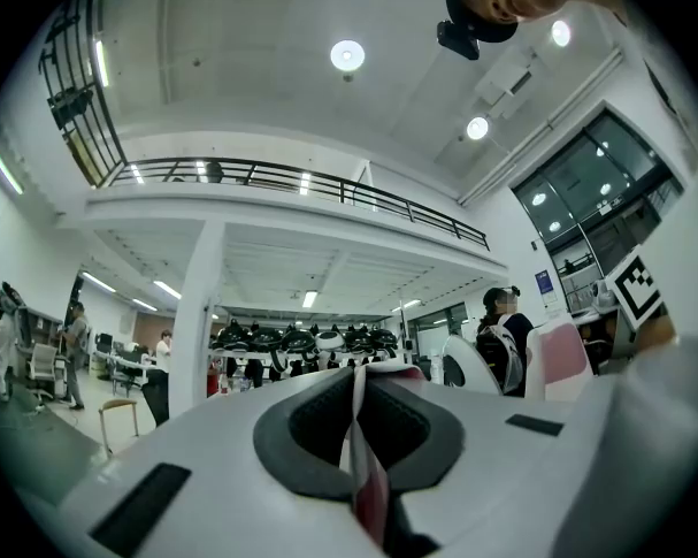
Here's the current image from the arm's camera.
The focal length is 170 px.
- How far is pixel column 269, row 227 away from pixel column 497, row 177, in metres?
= 5.3
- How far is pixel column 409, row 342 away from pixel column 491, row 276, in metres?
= 2.8
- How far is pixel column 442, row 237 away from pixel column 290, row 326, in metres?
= 2.5
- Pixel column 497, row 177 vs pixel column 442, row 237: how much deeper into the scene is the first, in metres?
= 0.8
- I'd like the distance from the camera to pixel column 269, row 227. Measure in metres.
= 1.6
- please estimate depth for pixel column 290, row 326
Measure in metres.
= 2.0
